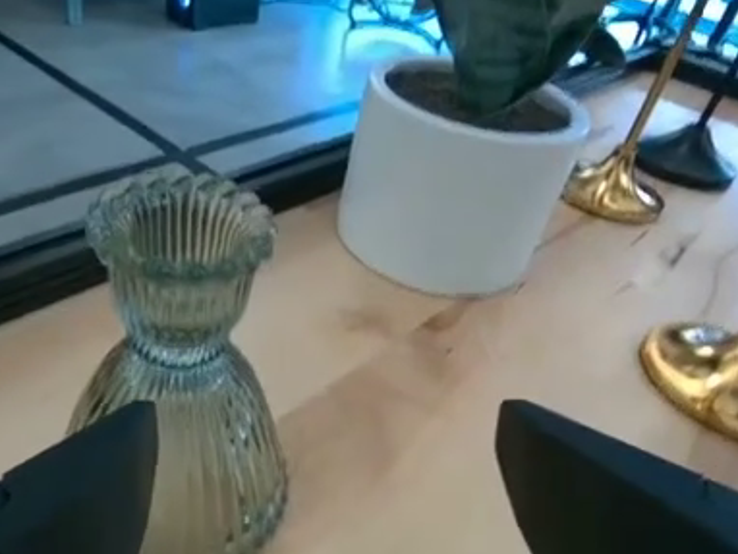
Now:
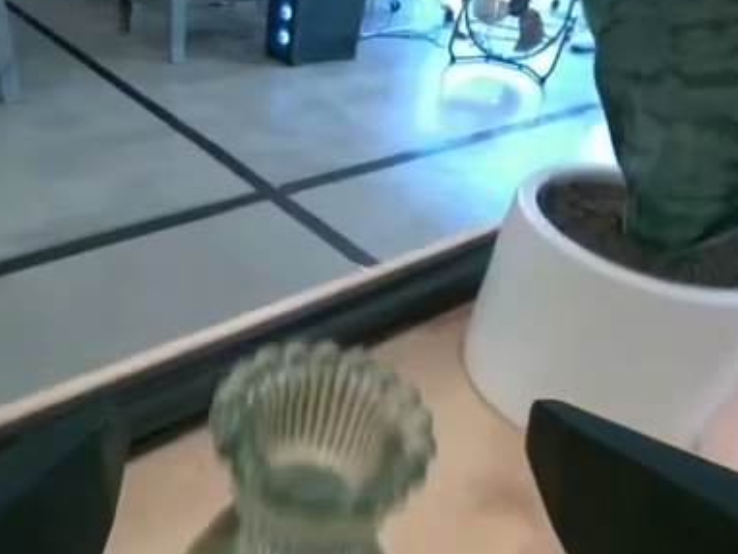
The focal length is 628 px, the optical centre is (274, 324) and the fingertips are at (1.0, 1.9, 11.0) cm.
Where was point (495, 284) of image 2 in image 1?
[357, 155]
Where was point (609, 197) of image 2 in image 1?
[445, 79]
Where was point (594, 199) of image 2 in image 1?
[433, 82]
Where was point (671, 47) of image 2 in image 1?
out of view
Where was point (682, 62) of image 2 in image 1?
out of view
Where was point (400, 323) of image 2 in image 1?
[283, 205]
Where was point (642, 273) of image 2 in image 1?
[464, 123]
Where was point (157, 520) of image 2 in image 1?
[54, 369]
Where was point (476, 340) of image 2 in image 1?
[345, 209]
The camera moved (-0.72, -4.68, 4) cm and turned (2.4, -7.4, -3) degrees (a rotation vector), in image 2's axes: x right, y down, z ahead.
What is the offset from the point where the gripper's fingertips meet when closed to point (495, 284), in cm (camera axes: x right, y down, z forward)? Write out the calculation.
Same point in image 1: (357, 155)
Lens distortion: small
Corrected for the turn = (357, 155) rotated by (-2.4, 7.4, 3) degrees = (448, 186)
Disparity in y = 186 − 284 = -98 px
Pixels from centre = 186 − 324 = -138 px
Depth = (focal length × move down − pixels from centre × move ahead) ÷ disparity = (628 × (-4.68) − (-138) × 4) ÷ (-98) = (-2939.04 − (-552)) ÷ (-98) = -2387.04 ÷ (-98) = 24.4 cm
Right of the camera = (x − centre x) × depth ÷ focal length = (495 − 274) × 24.4 ÷ 628 = 8.6 cm
Down from the camera = (y − centre y) × depth ÷ focal length = (284 − 324) × 24.4 ÷ 628 = -1.6 cm
From the fingertips = (right, down, depth) − fingertips = (8.6, -1.6, 24.4) − (1.0, 1.9, 11.0) = (7.6, -3.5, 13.4) cm
Is that point where the fingertips would close? no
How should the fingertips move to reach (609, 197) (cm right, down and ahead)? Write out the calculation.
Same point in image 1: (445, 79)
Lens distortion: small
Corrected for the turn = (445, 79) rotated by (-2.4, 7.4, 3) degrees = (545, 110)
Disparity in y = 110 − 197 = -87 px
Pixels from centre = 110 − 324 = -214 px
Depth = (focal length × move down − pixels from centre × move ahead) ÷ disparity = (628 × (-4.68) − (-214) × 4) ÷ (-87) = (-2939.04 − (-856)) ÷ (-87) = -2083.04 ÷ (-87) = 23.9 cm
Right of the camera ≈ 12.9 cm
Down from the camera ≈ -4.9 cm
From the fingertips = (right, down, depth) − fingertips = (12.9, -4.9, 23.9) − (1.0, 1.9, 11.0) = (11.9, -6.8, 12.9) cm
Is that point where the fingertips would close? no
